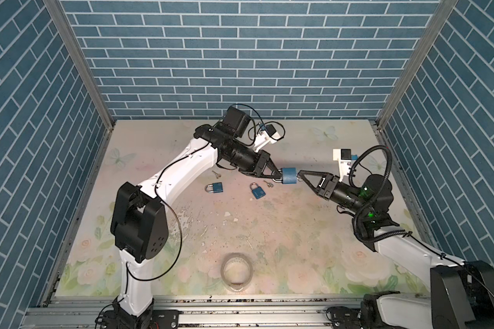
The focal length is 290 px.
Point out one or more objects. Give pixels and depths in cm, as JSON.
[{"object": "blue padlock", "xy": [258, 192], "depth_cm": 100.1}, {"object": "clear tape roll", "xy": [237, 269], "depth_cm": 84.8}]
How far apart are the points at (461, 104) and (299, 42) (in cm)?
52.1
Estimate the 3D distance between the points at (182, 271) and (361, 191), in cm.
55.3
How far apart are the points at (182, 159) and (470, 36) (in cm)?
87.7
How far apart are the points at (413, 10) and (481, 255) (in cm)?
74.9
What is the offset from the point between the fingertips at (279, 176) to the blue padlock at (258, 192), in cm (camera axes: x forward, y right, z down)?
21.6, -4.0, 7.8
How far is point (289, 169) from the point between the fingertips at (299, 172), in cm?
2.9
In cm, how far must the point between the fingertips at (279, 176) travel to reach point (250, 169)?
10.5
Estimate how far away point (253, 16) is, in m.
0.914
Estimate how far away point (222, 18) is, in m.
0.918
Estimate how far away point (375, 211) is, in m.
0.655
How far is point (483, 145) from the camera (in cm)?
76.0
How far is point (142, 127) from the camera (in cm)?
123.5
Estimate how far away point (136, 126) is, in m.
1.237
